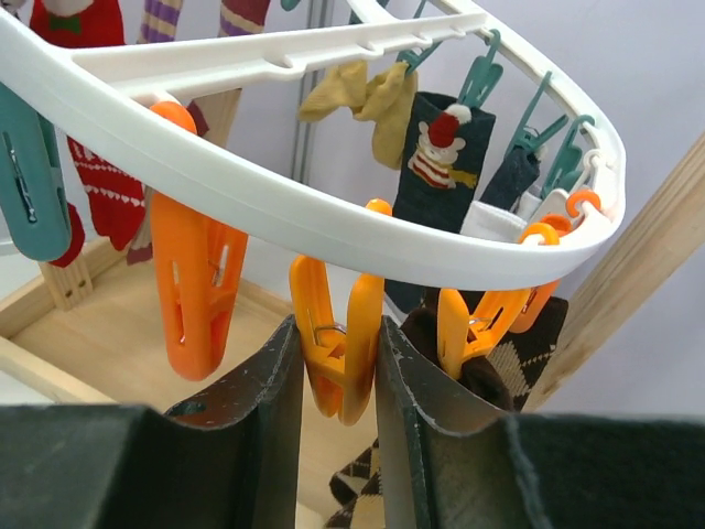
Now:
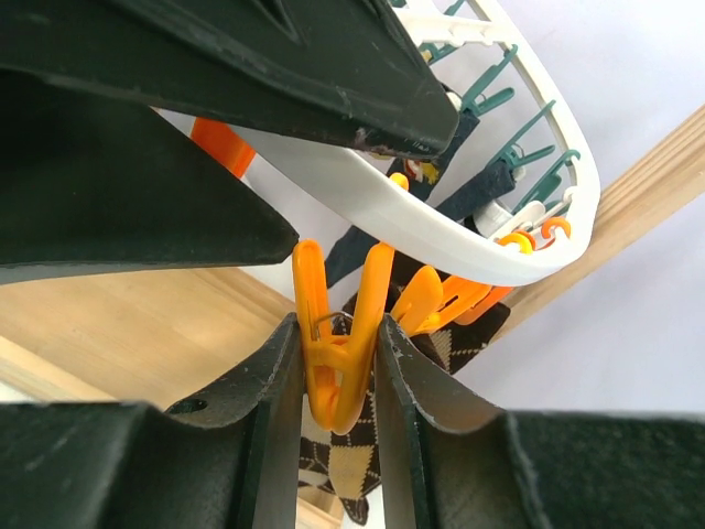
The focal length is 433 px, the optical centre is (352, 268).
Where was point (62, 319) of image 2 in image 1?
[169, 381]
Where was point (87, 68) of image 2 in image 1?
moved
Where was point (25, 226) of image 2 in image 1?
out of view
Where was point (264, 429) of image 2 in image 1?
on the gripper
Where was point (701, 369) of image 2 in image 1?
out of view
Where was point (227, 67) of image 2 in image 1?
moved
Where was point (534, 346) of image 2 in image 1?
[654, 365]
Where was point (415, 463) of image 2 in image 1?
on the gripper
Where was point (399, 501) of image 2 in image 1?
on the gripper
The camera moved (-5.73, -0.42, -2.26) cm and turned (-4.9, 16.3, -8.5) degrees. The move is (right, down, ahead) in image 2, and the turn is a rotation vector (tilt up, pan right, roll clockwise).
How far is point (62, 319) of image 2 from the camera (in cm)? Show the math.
In image 1: (169, 381)
Lens distortion: small
With the camera's turn undone = (169, 381) rotated by (4.9, -16.3, 8.5) degrees = (-11, 317)
Parallax in x = -11 − 62 = -73 px
Pixels from centre = -11 − 352 = -363 px
Depth = (focal length × move right − pixels from centre × move ahead) ÷ parallax = (433 × (-5.73) − (-363) × (-2.26)) ÷ (-73) = (-2481.09 − 820.38) ÷ (-73) = -3301.47 ÷ (-73) = 45.2 cm
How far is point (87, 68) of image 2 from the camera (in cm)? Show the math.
In image 1: it moved, so can't triangulate
Depth ≈ 4.6 cm
